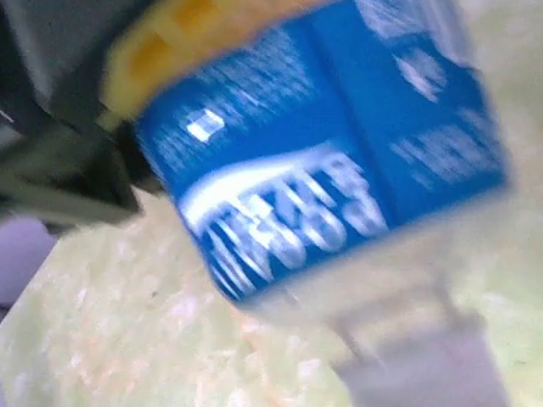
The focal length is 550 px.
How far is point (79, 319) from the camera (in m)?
0.46
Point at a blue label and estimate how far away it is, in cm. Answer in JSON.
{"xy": [346, 126], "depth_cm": 8.9}
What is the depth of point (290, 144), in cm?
9.0
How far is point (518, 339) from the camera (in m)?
0.24
